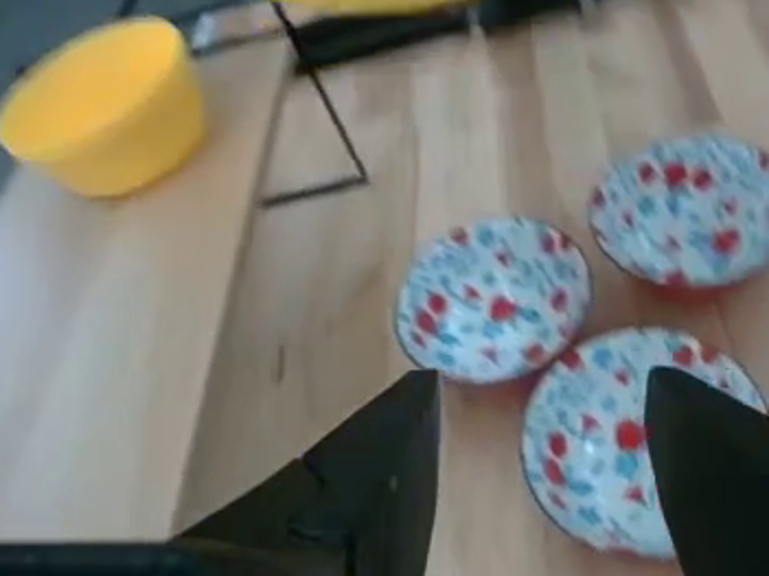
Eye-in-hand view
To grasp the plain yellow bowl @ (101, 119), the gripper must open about one hundred five millimetres.
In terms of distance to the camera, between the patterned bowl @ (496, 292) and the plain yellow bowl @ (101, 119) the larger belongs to the patterned bowl.
